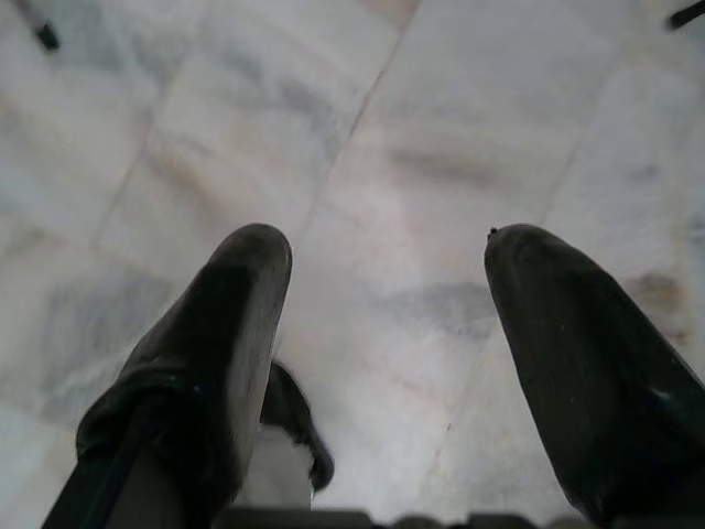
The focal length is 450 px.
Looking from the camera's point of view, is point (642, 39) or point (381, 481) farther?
point (642, 39)

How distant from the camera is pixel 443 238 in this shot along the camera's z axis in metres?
0.67

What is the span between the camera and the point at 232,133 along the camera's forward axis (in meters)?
0.67

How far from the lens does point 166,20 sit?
68.3 cm

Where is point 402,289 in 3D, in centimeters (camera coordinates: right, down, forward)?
(7.5, 4.2, 66.4)

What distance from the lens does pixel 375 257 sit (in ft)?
2.18

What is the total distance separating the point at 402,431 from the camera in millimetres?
641

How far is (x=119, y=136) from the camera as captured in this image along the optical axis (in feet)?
2.18

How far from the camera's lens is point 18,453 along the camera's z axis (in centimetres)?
62.8

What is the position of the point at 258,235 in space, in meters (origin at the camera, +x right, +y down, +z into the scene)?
(-0.019, -0.005, 0.091)

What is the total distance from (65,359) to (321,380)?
36.7cm

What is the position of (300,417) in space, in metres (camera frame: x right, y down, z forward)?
(-0.072, 0.216, 0.616)

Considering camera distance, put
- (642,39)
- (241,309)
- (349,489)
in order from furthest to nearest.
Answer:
(642,39) → (349,489) → (241,309)

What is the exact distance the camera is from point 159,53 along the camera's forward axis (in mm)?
678

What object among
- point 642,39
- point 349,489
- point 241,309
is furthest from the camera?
point 642,39

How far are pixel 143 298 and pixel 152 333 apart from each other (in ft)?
2.11

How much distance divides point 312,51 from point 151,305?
1.485 feet

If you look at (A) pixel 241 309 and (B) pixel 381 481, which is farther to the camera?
(B) pixel 381 481

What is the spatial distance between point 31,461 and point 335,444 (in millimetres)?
427

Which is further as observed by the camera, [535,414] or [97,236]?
[97,236]

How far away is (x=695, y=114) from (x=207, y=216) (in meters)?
0.82

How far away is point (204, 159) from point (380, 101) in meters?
0.28

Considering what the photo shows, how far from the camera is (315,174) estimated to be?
0.67 meters
